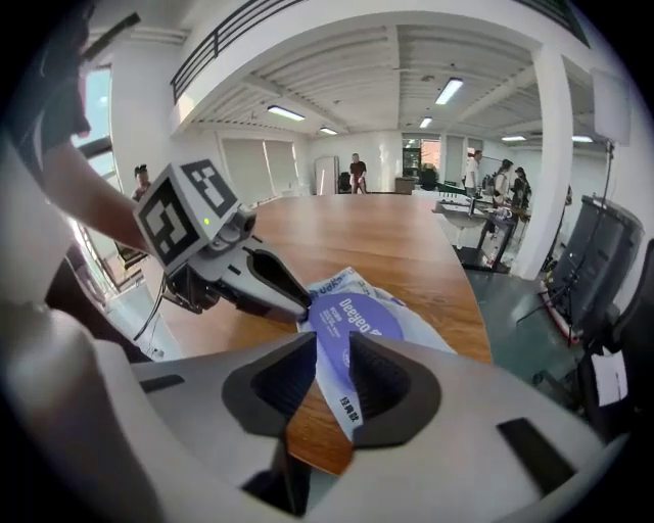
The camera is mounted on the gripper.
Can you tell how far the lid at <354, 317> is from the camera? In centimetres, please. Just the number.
15.0
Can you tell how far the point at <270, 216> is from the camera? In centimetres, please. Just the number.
65.8
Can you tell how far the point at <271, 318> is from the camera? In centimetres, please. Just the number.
15.4
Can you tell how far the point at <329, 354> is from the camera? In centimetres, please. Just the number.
13.0
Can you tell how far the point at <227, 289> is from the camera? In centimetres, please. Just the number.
13.3
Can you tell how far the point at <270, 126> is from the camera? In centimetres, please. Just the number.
387.5
